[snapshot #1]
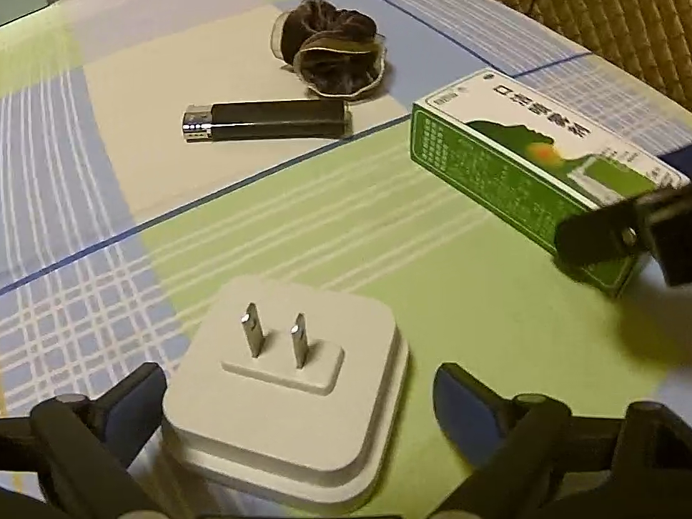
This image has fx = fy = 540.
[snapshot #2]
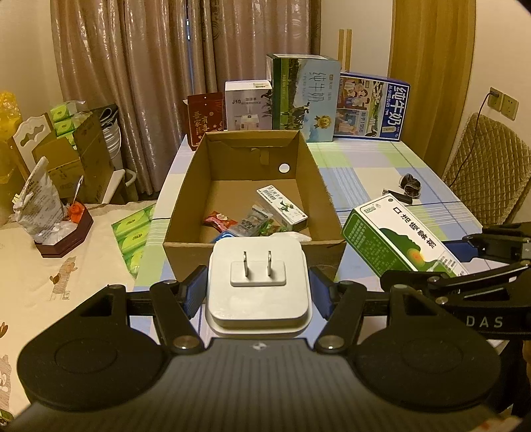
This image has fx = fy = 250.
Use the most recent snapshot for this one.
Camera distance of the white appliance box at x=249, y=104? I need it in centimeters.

66.2cm

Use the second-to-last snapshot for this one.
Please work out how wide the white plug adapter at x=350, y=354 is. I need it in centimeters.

6.1cm

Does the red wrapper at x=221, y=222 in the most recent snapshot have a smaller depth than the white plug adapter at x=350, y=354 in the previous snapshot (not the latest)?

No

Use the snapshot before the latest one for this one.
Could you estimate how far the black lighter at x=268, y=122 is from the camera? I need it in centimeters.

25.1cm

